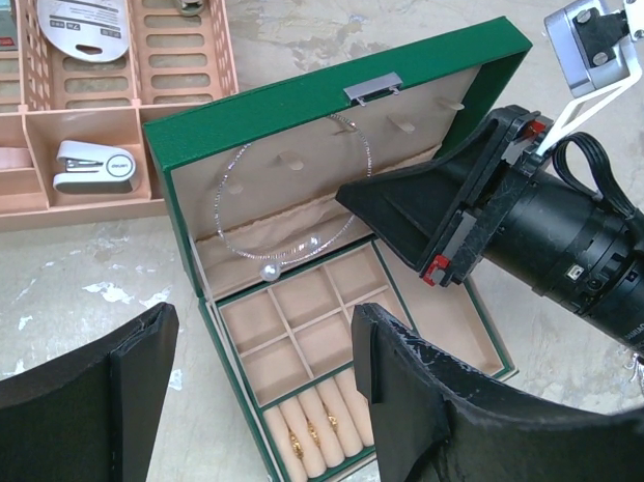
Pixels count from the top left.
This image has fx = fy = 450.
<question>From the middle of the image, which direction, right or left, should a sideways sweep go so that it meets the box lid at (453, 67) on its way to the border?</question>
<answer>Right</answer>
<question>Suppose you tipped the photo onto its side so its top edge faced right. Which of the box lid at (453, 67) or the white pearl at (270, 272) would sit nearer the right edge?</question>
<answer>The box lid</answer>
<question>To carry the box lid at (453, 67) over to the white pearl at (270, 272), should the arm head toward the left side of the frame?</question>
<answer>Yes</answer>
